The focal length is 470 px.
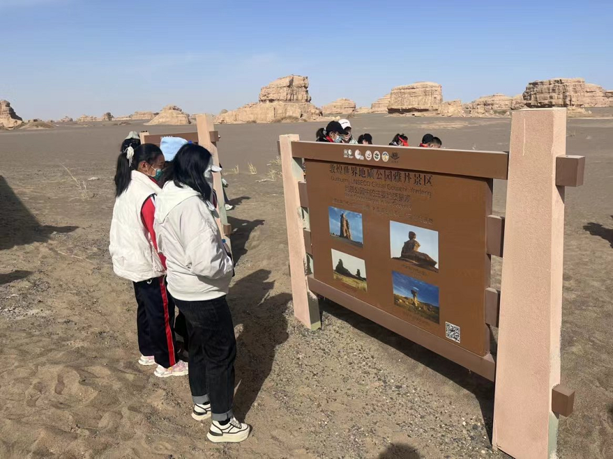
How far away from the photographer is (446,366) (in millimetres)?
4102

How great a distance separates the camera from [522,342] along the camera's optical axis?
2770mm

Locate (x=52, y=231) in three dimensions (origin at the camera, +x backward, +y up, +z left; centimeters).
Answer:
(-793, -3, 427)

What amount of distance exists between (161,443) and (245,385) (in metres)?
0.95

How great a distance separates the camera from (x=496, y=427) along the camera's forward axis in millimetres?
3061

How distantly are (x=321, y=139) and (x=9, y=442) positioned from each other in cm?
469

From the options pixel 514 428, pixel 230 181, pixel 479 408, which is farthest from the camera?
pixel 230 181

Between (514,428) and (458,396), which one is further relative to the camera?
(458,396)

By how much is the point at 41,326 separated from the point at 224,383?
2477mm

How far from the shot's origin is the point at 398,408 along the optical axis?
357cm

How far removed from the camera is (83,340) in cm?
434

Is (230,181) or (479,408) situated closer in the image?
(479,408)

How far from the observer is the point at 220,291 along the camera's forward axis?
9.53 feet

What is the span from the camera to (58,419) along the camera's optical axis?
10.2 ft

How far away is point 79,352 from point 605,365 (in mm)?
4477

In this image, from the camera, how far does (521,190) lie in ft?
8.52

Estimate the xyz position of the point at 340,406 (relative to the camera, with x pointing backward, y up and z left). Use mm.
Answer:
(-3596, -1355, -263)

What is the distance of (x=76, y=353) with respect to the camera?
404 cm

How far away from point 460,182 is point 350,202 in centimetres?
118

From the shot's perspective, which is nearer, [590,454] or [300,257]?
[590,454]

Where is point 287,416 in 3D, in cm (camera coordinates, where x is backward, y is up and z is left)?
(-347, -138, 14)

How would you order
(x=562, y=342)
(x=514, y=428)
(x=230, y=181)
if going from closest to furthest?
(x=514, y=428)
(x=562, y=342)
(x=230, y=181)

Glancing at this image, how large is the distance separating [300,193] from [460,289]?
6.44ft
